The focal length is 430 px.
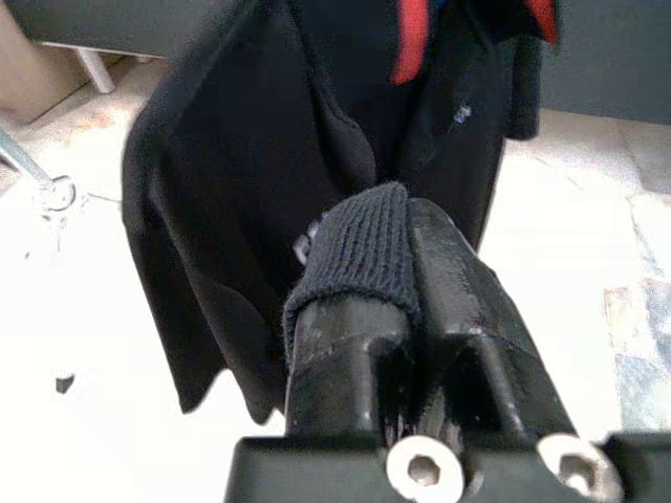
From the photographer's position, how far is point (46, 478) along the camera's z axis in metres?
0.742

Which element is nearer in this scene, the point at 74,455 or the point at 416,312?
the point at 416,312

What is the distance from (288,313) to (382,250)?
17 mm

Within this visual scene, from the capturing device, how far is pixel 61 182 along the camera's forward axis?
0.773 metres

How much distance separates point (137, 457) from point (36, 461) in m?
0.184

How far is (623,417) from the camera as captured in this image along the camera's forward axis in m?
0.758

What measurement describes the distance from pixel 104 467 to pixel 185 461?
143mm

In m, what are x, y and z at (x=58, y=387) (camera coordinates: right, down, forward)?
(-0.540, 0.280, 0.837)

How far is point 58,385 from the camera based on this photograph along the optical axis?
83.6 centimetres

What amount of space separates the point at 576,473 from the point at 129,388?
92.5 cm

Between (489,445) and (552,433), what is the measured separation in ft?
0.039

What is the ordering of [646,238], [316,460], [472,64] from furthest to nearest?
1. [646,238]
2. [472,64]
3. [316,460]

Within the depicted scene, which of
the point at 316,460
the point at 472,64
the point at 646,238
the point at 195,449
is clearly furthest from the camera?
the point at 646,238

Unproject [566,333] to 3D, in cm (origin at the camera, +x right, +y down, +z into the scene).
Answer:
(47.8, 18.1, 86.4)

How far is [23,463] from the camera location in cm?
76.0

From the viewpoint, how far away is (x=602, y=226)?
1027mm

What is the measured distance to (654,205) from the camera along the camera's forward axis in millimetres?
1054

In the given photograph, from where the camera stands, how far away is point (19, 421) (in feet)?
2.652

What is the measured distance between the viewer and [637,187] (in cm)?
109.7

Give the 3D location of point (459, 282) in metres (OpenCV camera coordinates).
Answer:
(0.019, 0.006, 0.063)

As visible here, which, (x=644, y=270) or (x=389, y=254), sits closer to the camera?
(x=389, y=254)

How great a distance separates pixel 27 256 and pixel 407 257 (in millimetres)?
1282

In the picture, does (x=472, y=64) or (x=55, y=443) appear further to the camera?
(x=55, y=443)
